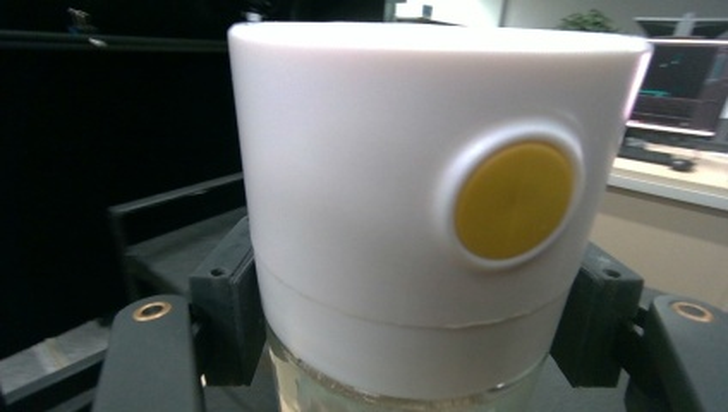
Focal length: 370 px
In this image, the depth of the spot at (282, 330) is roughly 7.0 centimeters.
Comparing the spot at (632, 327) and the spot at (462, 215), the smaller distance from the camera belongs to the spot at (462, 215).
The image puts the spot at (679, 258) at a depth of 128.8 centimeters.
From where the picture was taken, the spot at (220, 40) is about 128.1 centimeters away.
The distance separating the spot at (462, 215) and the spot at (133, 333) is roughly 5.7 centimeters.
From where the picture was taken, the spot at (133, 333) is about 6.2 centimeters away.
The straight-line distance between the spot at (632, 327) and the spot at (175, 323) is 8.5 centimeters.
